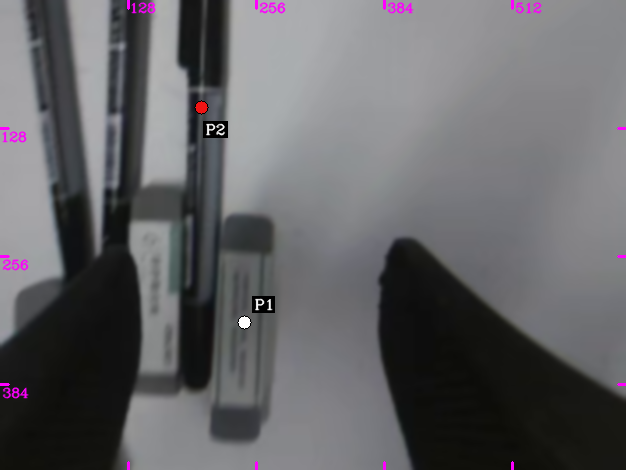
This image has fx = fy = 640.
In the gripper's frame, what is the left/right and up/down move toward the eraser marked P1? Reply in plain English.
Before approaching the eraser marked P1, the arm must first move 0.5cm left and 4.8cm down.

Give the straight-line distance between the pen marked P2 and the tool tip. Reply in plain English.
Measured from the fingertips, the pen marked P2 is 8.4cm away.

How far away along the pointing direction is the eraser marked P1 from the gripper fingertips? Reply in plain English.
The along-axis distance from the fingertips to the eraser marked P1 works out to 5.3cm.

